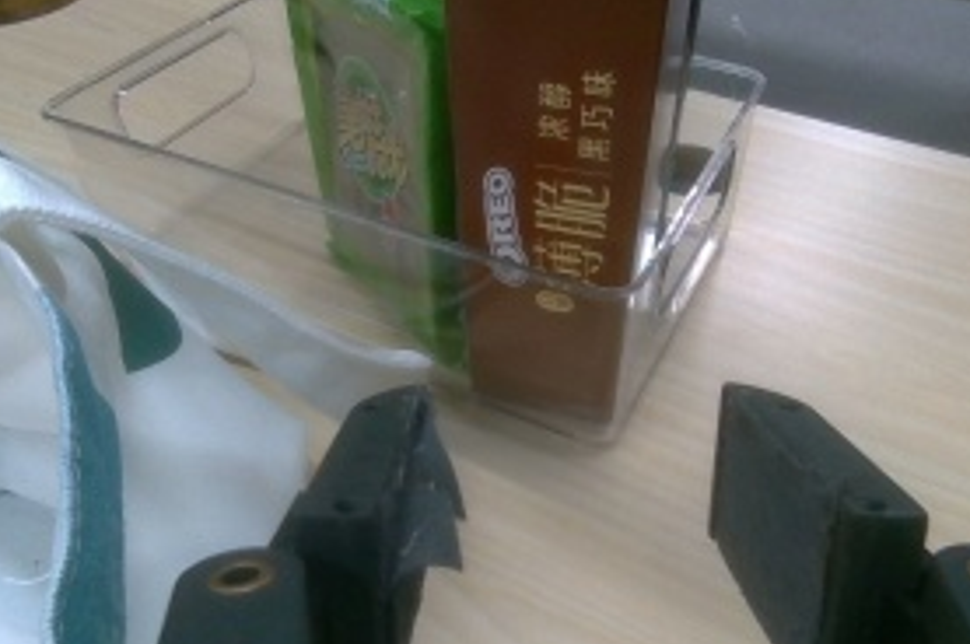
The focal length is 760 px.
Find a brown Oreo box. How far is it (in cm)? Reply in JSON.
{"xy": [569, 40], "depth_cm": 17.9}
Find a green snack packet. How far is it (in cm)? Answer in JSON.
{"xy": [362, 15], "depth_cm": 22.8}
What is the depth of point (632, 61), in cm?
17.9
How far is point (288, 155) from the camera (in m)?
0.416
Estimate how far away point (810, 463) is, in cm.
7.8
